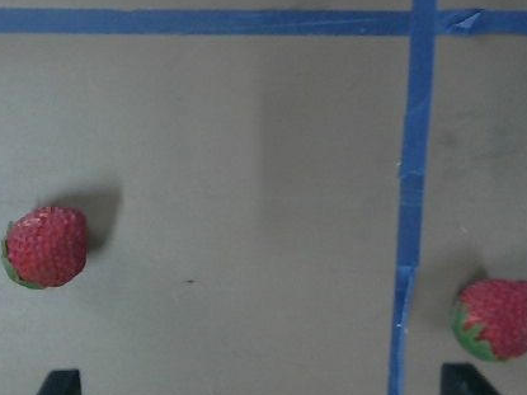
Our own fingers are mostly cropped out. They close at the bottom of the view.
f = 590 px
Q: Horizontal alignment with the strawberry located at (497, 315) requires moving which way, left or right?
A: Right
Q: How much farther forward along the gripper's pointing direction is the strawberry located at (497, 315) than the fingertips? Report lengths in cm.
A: 6.8 centimetres
